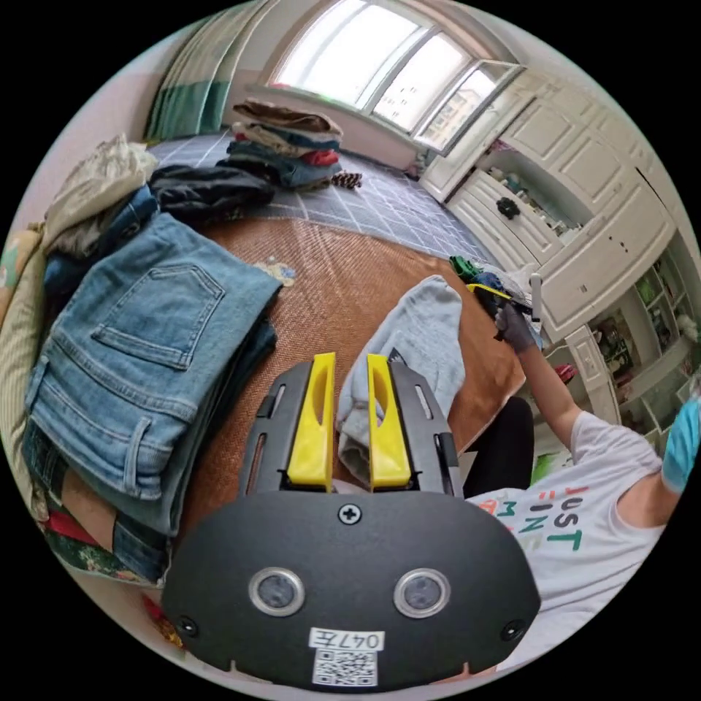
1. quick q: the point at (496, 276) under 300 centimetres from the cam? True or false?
True
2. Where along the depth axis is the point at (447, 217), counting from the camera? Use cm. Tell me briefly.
Depth: 192.2 centimetres.
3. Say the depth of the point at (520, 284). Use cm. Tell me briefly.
It's roughly 147.6 centimetres from the lens.
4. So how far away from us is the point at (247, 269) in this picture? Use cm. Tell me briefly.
Around 38.8 centimetres.
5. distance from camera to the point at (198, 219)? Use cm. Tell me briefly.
39.5 centimetres or so.
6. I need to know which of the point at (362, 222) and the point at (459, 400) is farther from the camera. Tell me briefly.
The point at (362, 222) is the more distant one.
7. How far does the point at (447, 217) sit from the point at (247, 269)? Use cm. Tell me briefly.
Straight line: 247.2 centimetres.
